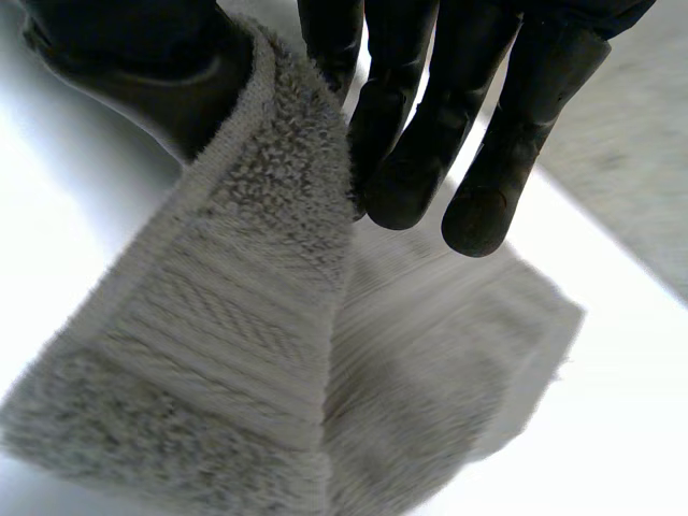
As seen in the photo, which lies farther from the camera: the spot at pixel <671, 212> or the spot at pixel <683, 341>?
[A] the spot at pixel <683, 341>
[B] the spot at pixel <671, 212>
B
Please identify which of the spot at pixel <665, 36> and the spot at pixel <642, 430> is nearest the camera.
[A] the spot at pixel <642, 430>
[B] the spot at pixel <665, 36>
A
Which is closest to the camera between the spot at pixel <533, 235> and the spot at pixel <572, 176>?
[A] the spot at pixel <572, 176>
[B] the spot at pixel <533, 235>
B
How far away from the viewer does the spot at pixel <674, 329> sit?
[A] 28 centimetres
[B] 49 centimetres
B
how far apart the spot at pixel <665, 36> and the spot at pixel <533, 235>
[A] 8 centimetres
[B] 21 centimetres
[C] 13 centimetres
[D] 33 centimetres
D
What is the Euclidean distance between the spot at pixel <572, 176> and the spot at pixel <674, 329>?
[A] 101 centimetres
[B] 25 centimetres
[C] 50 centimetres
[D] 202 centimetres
B
